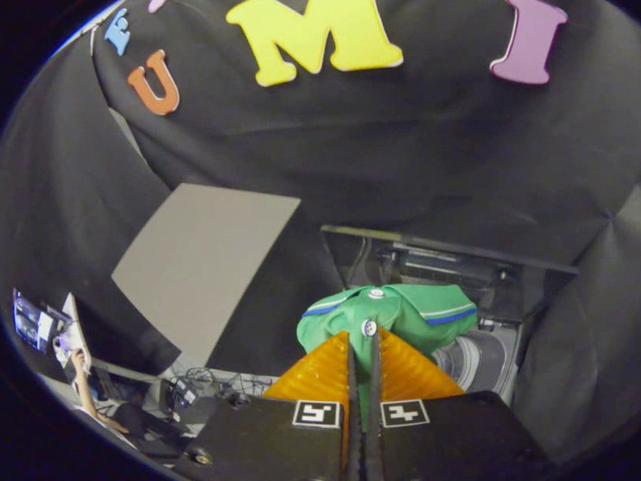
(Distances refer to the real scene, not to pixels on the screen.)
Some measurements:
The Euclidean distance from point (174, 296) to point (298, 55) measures 58.0 centimetres.
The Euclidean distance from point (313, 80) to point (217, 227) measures 41.9 centimetres.
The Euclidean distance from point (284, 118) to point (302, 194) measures 40.6 centimetres.
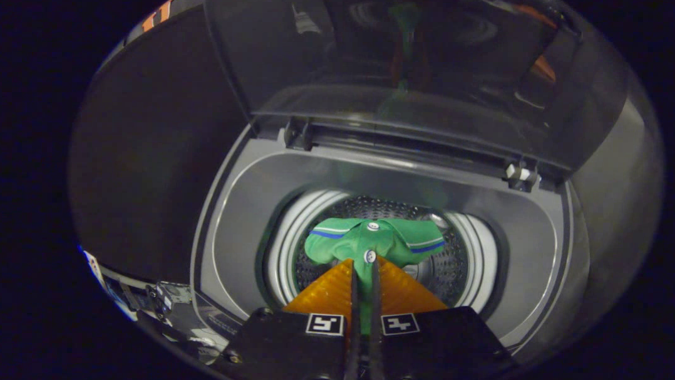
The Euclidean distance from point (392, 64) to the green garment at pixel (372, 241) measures 15.6 centimetres.
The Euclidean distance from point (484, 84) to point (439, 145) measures 8.4 centimetres.
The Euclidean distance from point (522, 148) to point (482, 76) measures 9.6 centimetres.
